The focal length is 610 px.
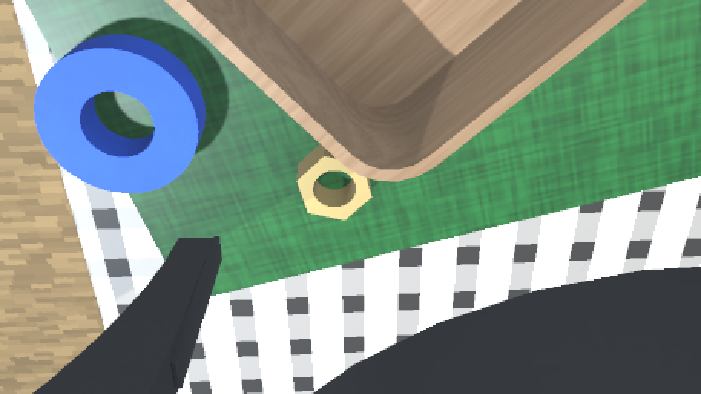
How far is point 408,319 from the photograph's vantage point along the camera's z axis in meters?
0.361

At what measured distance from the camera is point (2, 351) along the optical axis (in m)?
1.481

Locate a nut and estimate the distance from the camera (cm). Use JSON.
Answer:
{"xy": [330, 197], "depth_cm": 30.4}

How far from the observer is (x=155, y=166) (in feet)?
0.913

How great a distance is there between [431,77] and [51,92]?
0.543 ft

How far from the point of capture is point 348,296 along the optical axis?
1.148ft

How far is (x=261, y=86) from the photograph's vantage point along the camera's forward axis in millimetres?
213

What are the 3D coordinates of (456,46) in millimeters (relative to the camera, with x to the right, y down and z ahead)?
(47, -67, 270)

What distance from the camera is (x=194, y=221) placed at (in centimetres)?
31.8

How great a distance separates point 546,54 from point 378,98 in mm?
88

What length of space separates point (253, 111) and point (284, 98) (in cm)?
7.4

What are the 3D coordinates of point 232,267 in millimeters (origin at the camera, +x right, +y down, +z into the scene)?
(-64, 38, 334)

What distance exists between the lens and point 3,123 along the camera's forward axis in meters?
1.170

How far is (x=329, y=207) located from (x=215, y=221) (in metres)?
0.064

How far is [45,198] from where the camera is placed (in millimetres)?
1262
